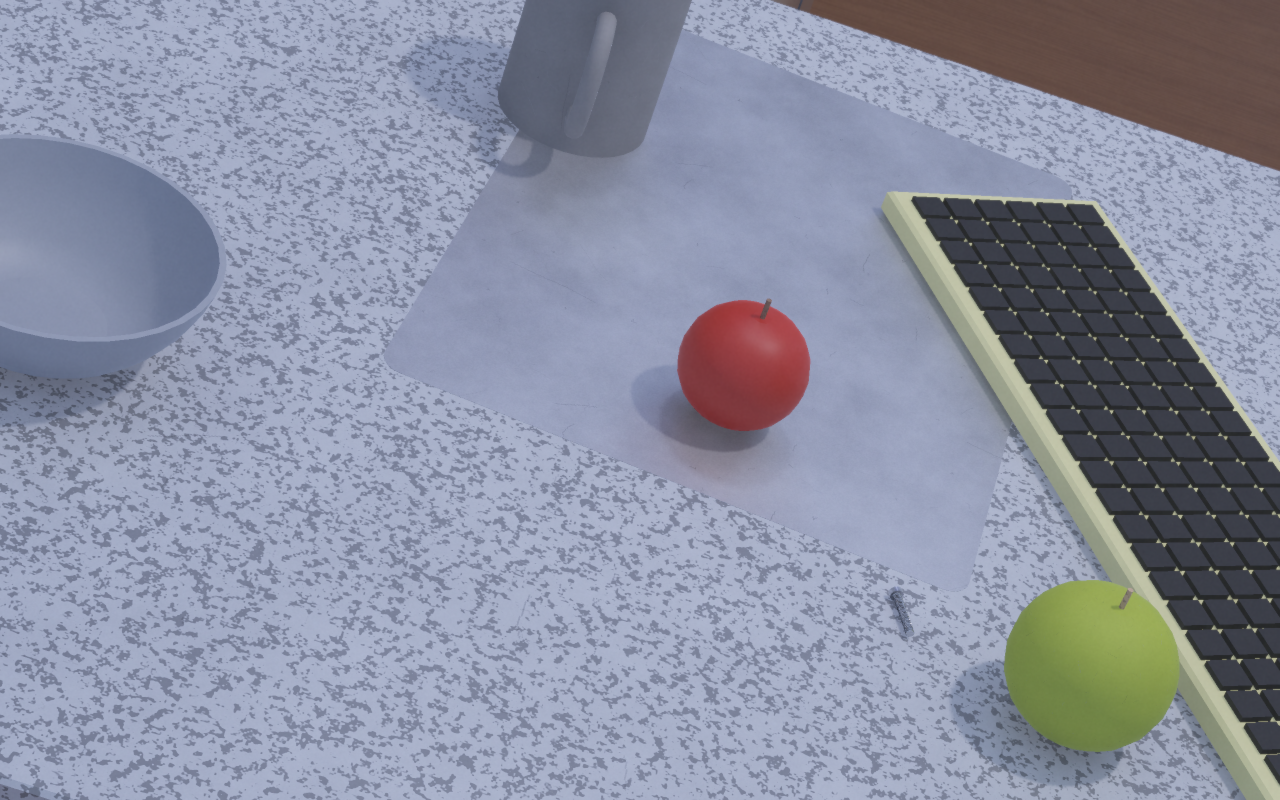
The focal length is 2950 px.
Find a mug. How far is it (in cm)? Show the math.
Pixel: (590, 71)
Endpoints: (513, 41), (661, 86)
Size in the image = sqrt((661 - 513)^2 + (86 - 41)^2) = 155 px
Physical size ≈ 7.9 cm
Distance = focal length * physical size / size in the image = 2950 * 7.9 / 155 = 150.4 cm
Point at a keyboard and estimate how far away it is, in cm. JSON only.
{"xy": [1125, 438], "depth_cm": 141.8}
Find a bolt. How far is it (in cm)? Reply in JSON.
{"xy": [901, 609], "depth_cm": 128.6}
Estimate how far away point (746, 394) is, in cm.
132.7
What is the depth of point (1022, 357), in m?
1.450
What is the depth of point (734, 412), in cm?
133.3
